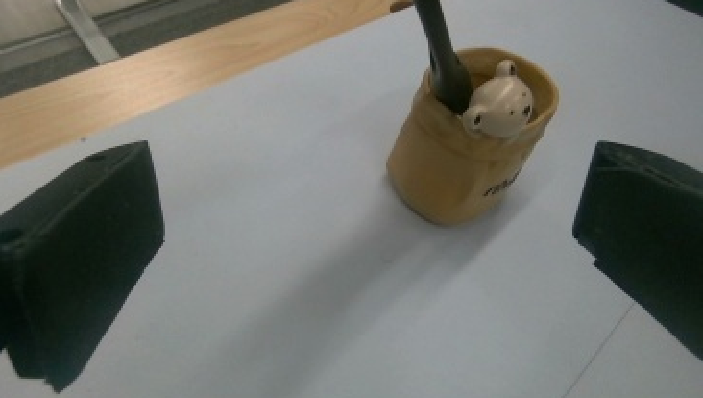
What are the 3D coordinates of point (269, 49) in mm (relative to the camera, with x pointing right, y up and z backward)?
(-76, 140, -386)

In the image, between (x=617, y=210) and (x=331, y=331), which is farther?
(x=331, y=331)

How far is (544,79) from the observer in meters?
0.235

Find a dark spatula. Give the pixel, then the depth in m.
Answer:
(435, 31), 0.169 m

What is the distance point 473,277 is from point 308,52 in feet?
0.757

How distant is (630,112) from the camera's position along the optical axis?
1.156 feet

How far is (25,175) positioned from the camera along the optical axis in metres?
0.249

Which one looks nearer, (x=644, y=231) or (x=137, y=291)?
(x=644, y=231)

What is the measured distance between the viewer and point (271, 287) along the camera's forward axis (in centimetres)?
22.5

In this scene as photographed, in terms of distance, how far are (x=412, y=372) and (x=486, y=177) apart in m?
0.107

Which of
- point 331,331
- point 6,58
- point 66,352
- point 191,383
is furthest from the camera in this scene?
point 6,58

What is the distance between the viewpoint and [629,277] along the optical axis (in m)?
0.075

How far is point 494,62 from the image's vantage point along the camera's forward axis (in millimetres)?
250

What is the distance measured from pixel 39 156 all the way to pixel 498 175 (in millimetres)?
281

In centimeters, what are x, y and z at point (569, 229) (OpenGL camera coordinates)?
(14.0, -2.0, -27.1)

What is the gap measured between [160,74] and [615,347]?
0.378 m

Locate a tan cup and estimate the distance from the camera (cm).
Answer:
(465, 158), 21.6 cm

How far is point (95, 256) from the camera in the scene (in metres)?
0.064

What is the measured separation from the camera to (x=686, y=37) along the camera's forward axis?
0.439 meters
